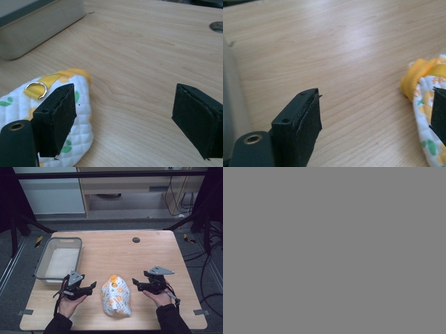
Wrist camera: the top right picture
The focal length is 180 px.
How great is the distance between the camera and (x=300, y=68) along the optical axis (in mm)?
275

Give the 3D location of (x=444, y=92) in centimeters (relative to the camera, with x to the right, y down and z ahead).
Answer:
(5.8, 0.5, 8.9)

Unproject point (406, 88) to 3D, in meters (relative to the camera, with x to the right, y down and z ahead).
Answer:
(0.082, 0.005, 0.200)

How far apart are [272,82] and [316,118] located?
0.604 feet

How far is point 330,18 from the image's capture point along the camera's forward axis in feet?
1.200

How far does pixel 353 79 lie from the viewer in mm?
253

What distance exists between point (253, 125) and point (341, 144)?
0.104 m

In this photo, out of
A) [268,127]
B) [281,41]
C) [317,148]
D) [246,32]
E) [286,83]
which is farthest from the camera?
[246,32]

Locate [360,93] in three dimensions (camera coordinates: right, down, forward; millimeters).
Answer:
(34, 13, 236)

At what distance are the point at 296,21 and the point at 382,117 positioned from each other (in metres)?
0.255

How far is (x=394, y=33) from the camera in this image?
32.1 centimetres

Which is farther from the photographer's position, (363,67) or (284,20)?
(284,20)

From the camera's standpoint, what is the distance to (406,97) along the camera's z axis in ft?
0.741

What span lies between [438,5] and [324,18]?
0.250 m

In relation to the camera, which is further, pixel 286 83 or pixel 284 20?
pixel 284 20

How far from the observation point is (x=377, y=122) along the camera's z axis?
205mm

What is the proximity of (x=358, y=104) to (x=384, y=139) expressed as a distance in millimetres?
54

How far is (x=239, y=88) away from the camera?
9.43 inches

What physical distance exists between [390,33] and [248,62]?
0.237m

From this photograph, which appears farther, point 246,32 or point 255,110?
point 246,32

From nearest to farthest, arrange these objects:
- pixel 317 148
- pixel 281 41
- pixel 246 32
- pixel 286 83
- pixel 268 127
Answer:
pixel 317 148 → pixel 268 127 → pixel 286 83 → pixel 281 41 → pixel 246 32

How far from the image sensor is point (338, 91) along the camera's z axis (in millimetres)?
241

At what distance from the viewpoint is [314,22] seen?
35.9 centimetres
